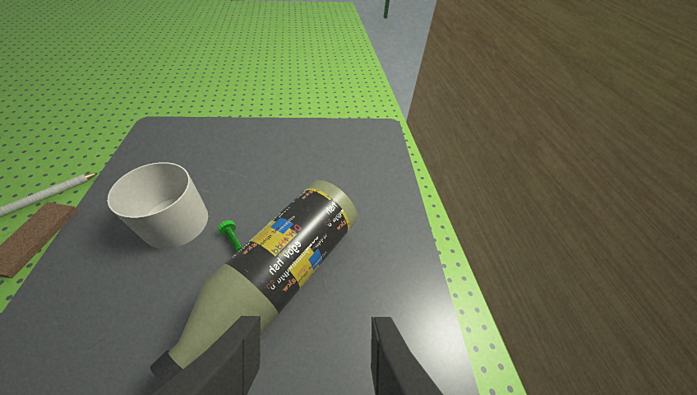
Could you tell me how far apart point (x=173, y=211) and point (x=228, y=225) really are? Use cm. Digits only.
5.9
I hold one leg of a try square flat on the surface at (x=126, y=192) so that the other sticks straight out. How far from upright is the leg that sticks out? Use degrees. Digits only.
89
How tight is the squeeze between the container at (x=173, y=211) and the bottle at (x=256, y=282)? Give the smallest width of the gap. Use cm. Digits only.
7.9
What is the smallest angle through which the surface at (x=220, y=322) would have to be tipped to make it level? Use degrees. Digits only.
36
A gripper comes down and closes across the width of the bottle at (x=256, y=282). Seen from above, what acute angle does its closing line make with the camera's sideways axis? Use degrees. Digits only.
31
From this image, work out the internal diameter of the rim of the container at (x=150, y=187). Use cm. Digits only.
7.3
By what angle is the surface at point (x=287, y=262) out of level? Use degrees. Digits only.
36
